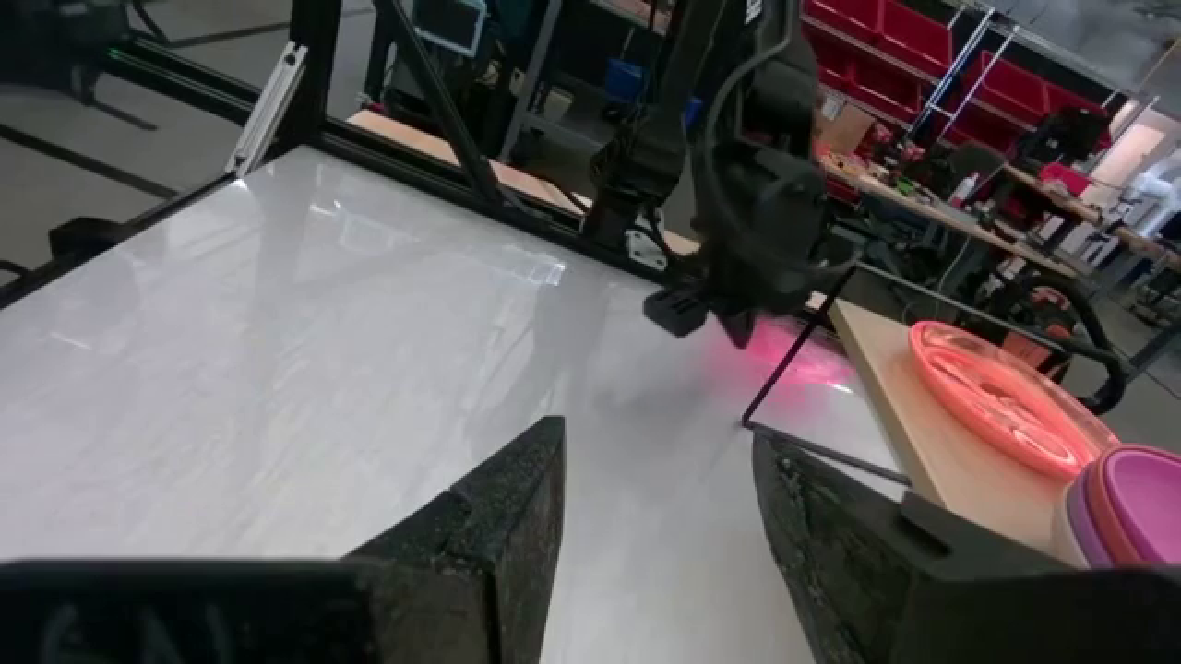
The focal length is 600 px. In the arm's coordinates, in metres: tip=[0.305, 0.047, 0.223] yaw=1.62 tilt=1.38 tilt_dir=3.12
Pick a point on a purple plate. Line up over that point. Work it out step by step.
Purple plate: pixel (1093, 541)
Going straight down, the gripper lands: below the image
Offset right in the image: about 0.224 m
Offset up in the image: about 0.076 m
Image right, in the arm's axes = (cos(yaw), sin(yaw)) = (cos(1.62), sin(1.62)) = (-0.049, 0.999)
Image up, in the arm's axes = (-sin(yaw), cos(yaw)) = (-0.999, -0.049)
Move = offset right * image right + offset up * image up = 0.224 * (-0.049, 0.999) + 0.076 * (-0.999, -0.049) = (-0.087, 0.220) m
Goal = tip + move = (0.305, 0.047) + (-0.087, 0.220) = (0.218, 0.267) m
Distance to move = sqrt((-0.087)^2 + 0.220^2) = 0.237 m
Lined up to begin with (within 0.02 m)? 0.237 >= 0.02, so no
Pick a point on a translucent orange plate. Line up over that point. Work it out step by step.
Translucent orange plate: pixel (1019, 412)
Going straight down, the gripper lands: below the image
Offset right in the image: about 0.318 m
Offset up in the image: about 0.224 m
Image right, in the arm's axes = (cos(yaw), sin(yaw)) = (cos(1.62), sin(1.62)) = (-0.049, 0.999)
Image up, in the arm's axes = (-sin(yaw), cos(yaw)) = (-0.999, -0.049)
Move = offset right * image right + offset up * image up = 0.318 * (-0.049, 0.999) + 0.224 * (-0.999, -0.049) = (-0.239, 0.307) m
Goal = tip + move = (0.305, 0.047) + (-0.239, 0.307) = (0.066, 0.354) m
Distance to move = sqrt((-0.239)^2 + 0.307^2) = 0.389 m
Lined up to begin with (within 0.02 m)? 0.389 >= 0.02, so no
